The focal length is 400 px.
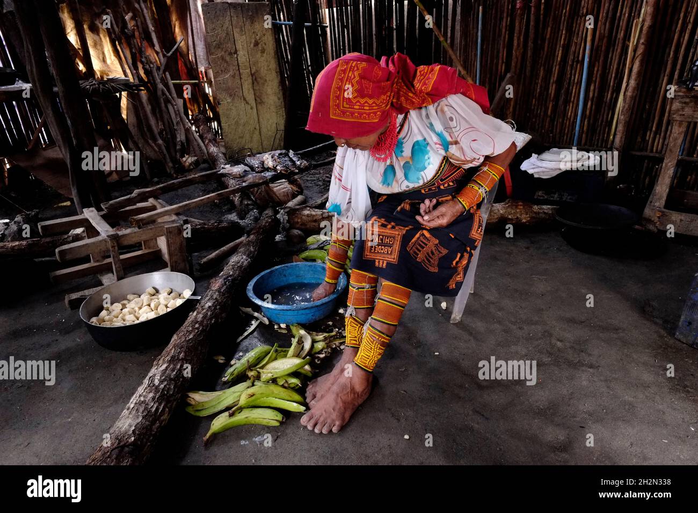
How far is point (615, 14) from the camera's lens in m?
4.11

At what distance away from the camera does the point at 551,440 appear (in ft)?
6.40

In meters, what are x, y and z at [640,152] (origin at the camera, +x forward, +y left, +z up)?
(4.31, -3.14, 1.12)

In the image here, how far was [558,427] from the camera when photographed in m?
2.01

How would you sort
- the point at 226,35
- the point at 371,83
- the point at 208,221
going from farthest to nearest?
the point at 226,35
the point at 208,221
the point at 371,83

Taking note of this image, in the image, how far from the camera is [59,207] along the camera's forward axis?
5492 millimetres

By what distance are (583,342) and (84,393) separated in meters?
3.13

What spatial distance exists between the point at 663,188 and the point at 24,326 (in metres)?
5.69

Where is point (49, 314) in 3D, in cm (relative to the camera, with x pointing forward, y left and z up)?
(319, 239, -46)

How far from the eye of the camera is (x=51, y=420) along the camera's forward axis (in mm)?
2225

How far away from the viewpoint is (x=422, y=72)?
1.88 m

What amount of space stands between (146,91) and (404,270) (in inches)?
263

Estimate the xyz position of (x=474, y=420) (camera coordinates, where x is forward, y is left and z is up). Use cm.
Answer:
(208, -65, -86)

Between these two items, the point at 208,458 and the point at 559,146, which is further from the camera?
the point at 559,146

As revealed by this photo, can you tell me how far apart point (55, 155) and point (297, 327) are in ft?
14.6

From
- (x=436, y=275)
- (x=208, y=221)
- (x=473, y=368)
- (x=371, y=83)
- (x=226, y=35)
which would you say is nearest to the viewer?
(x=371, y=83)

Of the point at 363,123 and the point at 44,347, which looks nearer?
the point at 363,123

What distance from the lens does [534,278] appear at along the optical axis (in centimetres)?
339

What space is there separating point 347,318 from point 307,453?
0.72 metres

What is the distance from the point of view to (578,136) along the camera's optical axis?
183 inches

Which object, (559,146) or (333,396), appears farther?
(559,146)

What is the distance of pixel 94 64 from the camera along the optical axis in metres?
7.05
